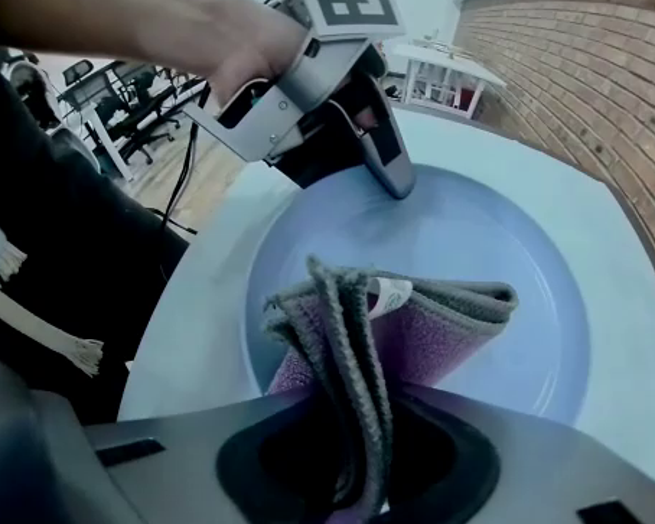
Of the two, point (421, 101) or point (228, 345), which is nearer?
point (228, 345)

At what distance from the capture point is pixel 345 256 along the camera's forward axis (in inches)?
6.63

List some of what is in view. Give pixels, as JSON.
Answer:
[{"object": "folded purple cloth", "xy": [403, 329]}]

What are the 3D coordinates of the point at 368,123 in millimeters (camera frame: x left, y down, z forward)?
(-26, -98, 137)

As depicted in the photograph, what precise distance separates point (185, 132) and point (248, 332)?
8.336ft

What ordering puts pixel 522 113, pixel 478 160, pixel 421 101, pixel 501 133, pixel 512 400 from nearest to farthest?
pixel 512 400 → pixel 478 160 → pixel 501 133 → pixel 522 113 → pixel 421 101

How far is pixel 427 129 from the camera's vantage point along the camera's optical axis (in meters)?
0.30

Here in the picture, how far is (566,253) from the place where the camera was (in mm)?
160

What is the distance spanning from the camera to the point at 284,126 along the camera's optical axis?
0.424ft

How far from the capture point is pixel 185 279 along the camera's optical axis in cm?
16.9

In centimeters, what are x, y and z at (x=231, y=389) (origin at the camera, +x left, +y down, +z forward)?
(6.4, 7.9, 12.4)

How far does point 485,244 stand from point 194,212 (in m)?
1.50

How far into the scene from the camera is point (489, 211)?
0.17 metres

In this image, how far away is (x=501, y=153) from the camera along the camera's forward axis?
266 mm

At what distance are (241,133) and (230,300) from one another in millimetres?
113

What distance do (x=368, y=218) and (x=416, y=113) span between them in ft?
1.01

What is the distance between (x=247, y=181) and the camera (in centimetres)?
22.9

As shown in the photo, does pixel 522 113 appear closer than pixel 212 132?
No
